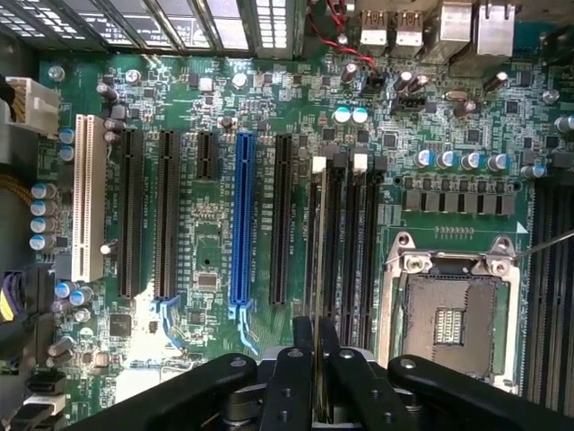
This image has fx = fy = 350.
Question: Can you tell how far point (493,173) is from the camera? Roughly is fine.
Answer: 19 centimetres

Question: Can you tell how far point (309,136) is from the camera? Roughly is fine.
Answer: 19 centimetres

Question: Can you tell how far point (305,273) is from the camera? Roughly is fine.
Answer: 19 centimetres

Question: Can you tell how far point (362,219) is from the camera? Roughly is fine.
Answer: 19 centimetres

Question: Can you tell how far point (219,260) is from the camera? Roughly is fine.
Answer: 19 centimetres

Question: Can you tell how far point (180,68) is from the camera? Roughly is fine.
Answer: 19 centimetres

